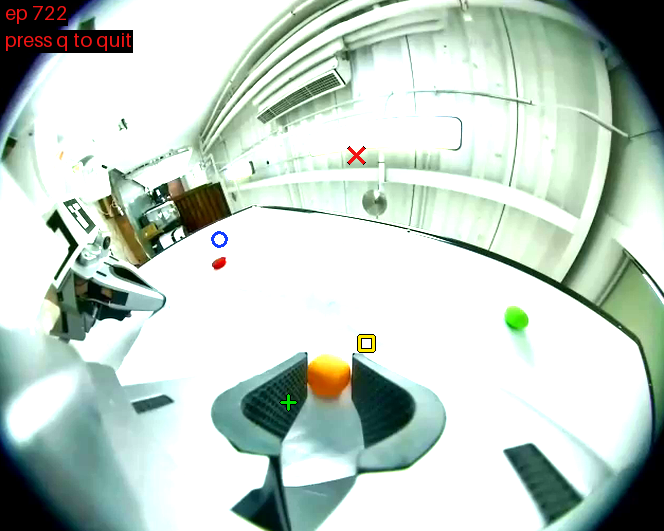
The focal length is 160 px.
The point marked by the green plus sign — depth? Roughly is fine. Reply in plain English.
By my estimate, the point marked by the green plus sign is 73 mm from the camera.

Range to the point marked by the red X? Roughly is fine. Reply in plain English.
From the viewpoint of this photo, the point marked by the red X is 1322 mm away.

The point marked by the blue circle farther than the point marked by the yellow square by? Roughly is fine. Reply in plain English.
With the point marked by the yellow square set to zero depth, the point marked by the blue circle sits at 239 mm.

